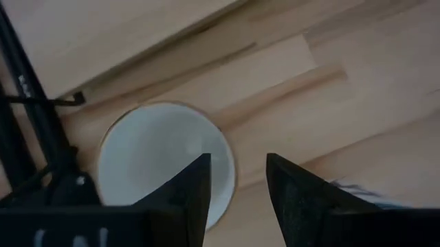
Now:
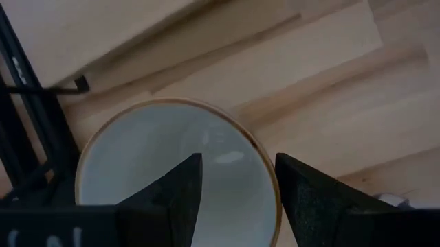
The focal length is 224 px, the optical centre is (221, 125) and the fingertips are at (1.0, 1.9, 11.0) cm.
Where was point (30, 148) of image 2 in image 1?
[29, 154]
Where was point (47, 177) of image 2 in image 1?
[43, 180]
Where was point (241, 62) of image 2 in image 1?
[212, 78]
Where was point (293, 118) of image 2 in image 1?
[254, 122]
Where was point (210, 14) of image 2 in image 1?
[188, 41]
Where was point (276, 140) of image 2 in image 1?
[241, 140]
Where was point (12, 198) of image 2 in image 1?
[11, 199]
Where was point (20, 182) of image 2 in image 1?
[19, 185]
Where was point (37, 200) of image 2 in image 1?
[39, 200]
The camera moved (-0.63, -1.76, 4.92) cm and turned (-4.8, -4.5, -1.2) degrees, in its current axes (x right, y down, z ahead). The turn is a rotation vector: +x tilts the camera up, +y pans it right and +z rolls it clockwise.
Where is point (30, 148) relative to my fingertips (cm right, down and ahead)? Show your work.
In image 1: (29, 154)
Lens distortion: small
With the camera's turn undone = (29, 154) rotated by (4.8, 4.5, 1.2) degrees = (58, 130)
Shift in x = 58 - 30 = 28 px
Pixels from centre = 58 - 221 = -163 px
Depth = (focal length * move right - pixels from centre * move ahead) / shift = (224 * (-0.63) - (-163) * 4.92) / 28 = (-141.12 - (-801.96)) / 28 = 660.84 / 28 = 23.6 cm
Right of the camera ≈ -20.4 cm
Down from the camera ≈ 2.5 cm
From the fingertips = (right, down, depth) - fingertips = (-20.4, 2.5, 23.6) - (1.0, 1.9, 11.0) = (-21.4, 0.6, 12.6) cm
Would closing now pinch that exact spot? no
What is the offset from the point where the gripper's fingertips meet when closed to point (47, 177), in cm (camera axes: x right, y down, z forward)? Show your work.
In image 1: (43, 180)
Lens distortion: small
With the camera's turn undone = (43, 180) rotated by (4.8, 4.5, 1.2) degrees = (72, 155)
Shift in x = 72 - 47 = 25 px
Pixels from centre = 72 - 221 = -149 px
Depth = (focal length * move right - pixels from centre * move ahead) / shift = (224 * (-0.63) - (-149) * 4.92) / 25 = (-141.12 - (-733.08)) / 25 = 591.96 / 25 = 23.7 cm
Right of the camera ≈ -18.8 cm
Down from the camera ≈ 5.6 cm
From the fingertips = (right, down, depth) - fingertips = (-18.8, 5.6, 23.7) - (1.0, 1.9, 11.0) = (-19.8, 3.7, 12.7) cm
Would closing now pinch that exact spot? no
